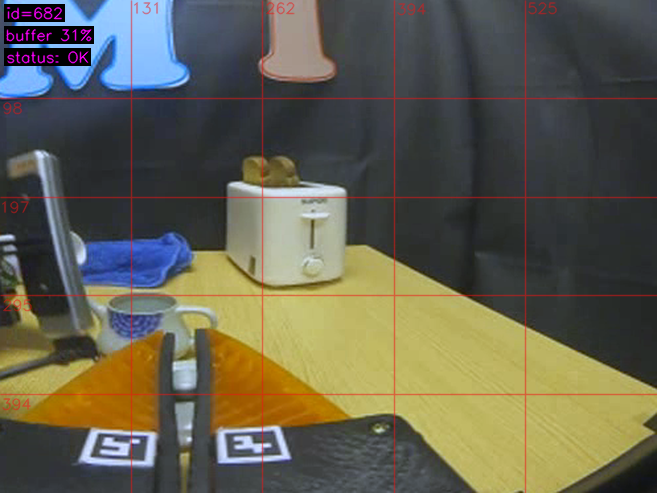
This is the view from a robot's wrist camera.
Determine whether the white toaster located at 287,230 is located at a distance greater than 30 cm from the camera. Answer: yes
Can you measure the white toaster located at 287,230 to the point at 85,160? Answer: approx. 38.5 cm
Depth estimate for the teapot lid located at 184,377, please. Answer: approx. 10.9 cm
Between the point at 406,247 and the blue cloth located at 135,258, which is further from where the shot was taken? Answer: the point at 406,247
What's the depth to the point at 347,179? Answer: approx. 76.3 cm
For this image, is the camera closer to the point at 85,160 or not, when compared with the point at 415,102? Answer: yes
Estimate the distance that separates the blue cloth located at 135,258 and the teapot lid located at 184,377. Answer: approx. 52.5 cm
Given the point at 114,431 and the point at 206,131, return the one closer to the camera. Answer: the point at 114,431
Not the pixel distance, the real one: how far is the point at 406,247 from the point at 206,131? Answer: approx. 47.5 cm
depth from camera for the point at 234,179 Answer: approx. 68.6 cm
